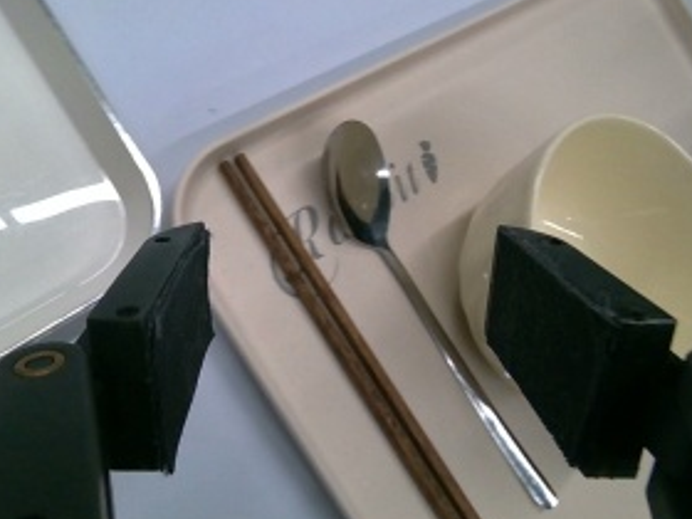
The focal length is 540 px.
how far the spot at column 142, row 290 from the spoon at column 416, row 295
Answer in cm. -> 16.3 cm
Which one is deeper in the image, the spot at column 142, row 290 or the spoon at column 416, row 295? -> the spoon at column 416, row 295
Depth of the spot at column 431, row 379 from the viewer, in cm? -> 22.4 cm
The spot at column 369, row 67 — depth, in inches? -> 9.0 in
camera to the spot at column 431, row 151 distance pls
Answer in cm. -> 25.1 cm
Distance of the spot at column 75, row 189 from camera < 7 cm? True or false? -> false
